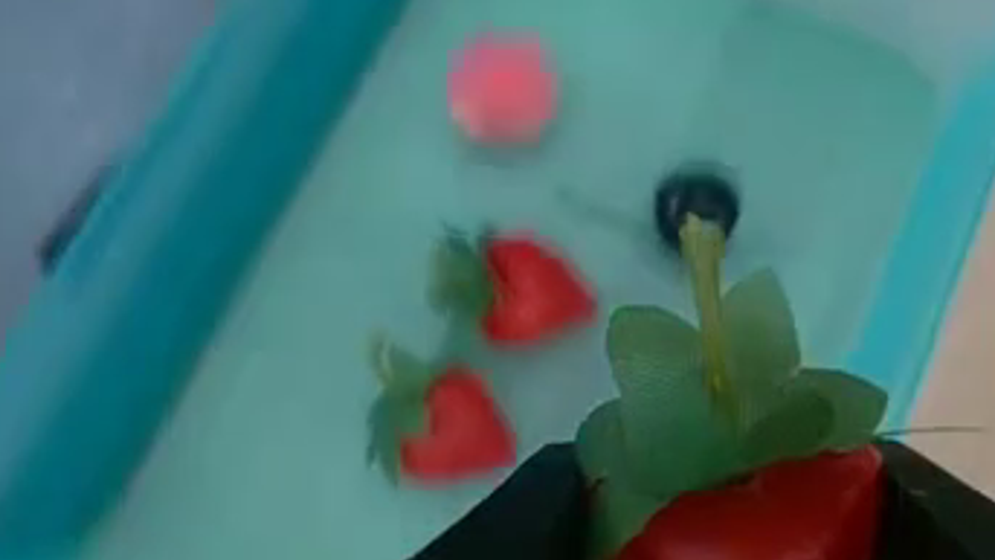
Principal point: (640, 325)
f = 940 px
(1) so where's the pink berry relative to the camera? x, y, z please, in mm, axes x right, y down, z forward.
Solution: [-39, -67, 264]
